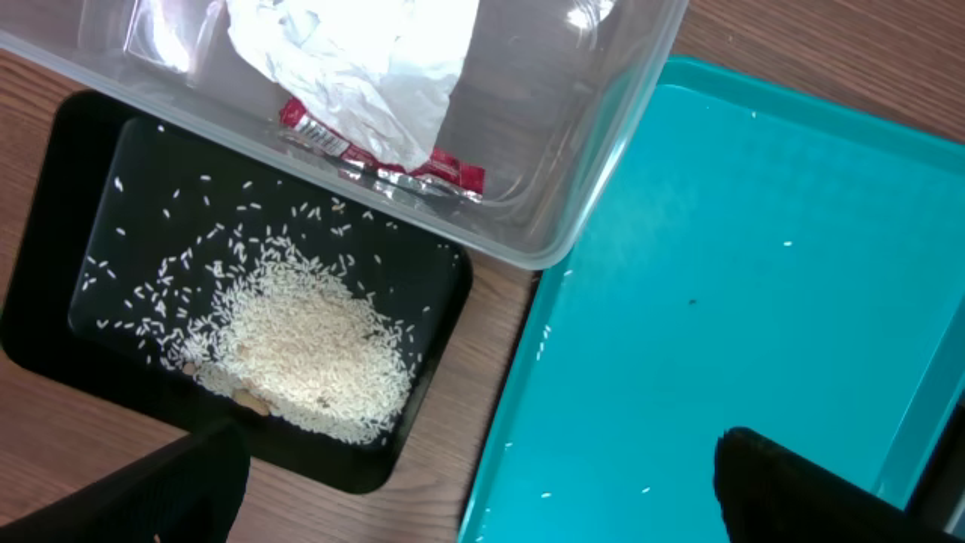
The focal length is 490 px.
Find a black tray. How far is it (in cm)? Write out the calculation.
Pixel: (55, 344)
Endpoints: (30, 217), (427, 385)
Size in the image = √((427 - 30)² + (385 - 217)²) = 431 px
Actual size ≈ 27.6 cm
Depth = focal length · actual size / size in the image = 490 · 27.6 / 431 = 31.4 cm
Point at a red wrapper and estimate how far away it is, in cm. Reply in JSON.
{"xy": [447, 168], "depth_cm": 29.0}
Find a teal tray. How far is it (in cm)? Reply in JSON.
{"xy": [745, 306], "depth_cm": 34.2}
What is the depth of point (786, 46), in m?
0.319
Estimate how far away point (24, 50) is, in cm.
22.9
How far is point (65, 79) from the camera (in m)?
0.326
